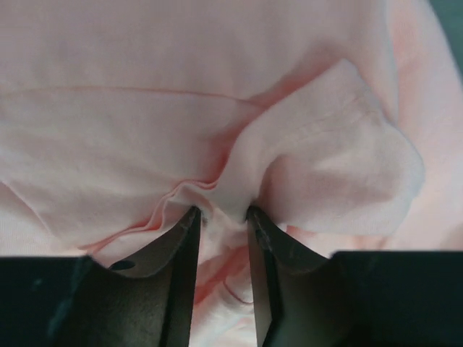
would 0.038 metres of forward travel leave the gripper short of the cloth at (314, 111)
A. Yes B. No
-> B.
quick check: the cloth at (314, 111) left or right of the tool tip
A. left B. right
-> B.
